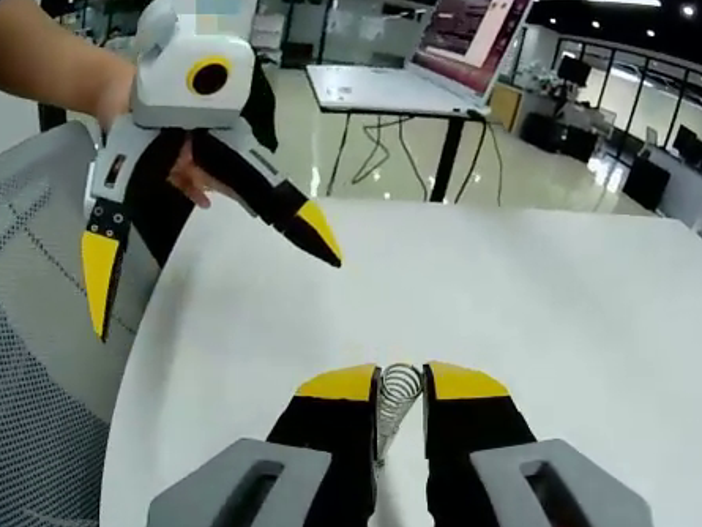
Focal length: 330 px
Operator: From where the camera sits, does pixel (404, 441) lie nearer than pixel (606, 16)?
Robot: Yes
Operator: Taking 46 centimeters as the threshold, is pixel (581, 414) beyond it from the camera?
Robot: No
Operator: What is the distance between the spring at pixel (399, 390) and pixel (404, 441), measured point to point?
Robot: 11.4 centimeters
